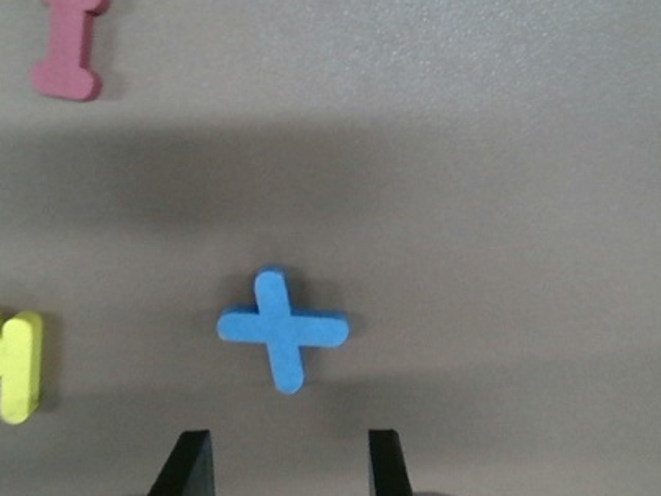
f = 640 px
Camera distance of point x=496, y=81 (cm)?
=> 17.4 cm
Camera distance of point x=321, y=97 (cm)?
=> 17.5 cm
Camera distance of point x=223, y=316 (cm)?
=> 18.4 cm
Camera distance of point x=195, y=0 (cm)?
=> 16.8 cm
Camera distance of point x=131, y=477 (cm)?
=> 20.5 cm
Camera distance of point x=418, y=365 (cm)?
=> 19.6 cm
